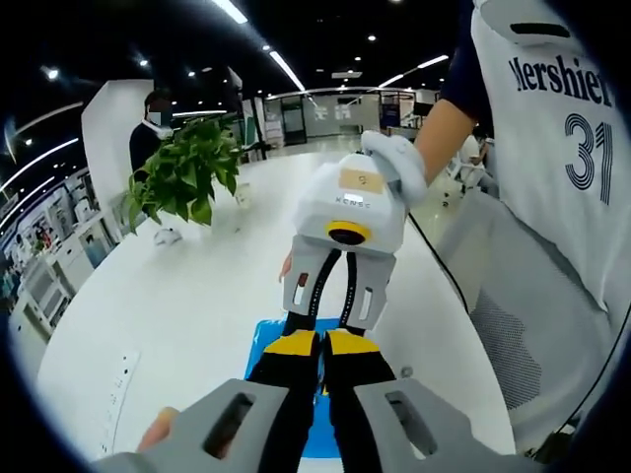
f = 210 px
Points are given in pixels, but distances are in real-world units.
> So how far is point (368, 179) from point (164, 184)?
Best guess: 50.9 centimetres.
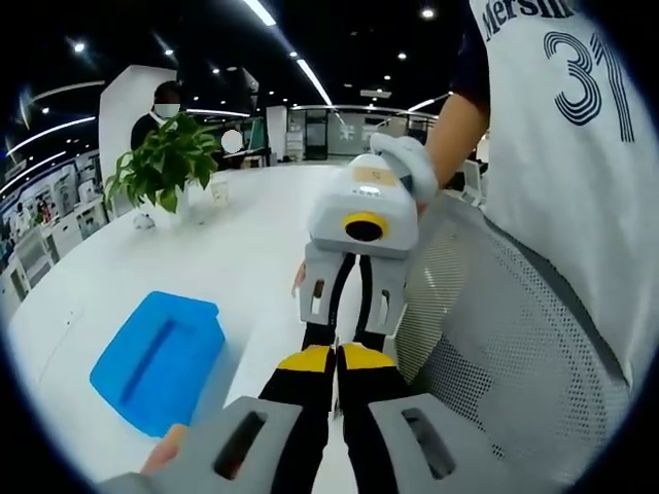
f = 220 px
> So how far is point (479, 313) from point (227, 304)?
Best guess: 33.0 centimetres.
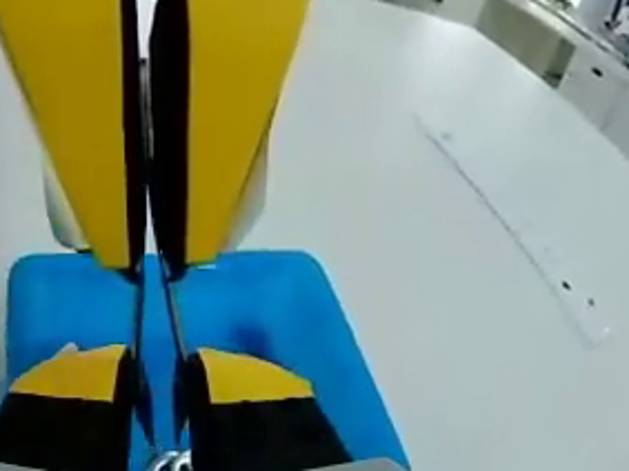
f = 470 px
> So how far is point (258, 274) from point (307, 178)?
Best guess: 15.1 centimetres.
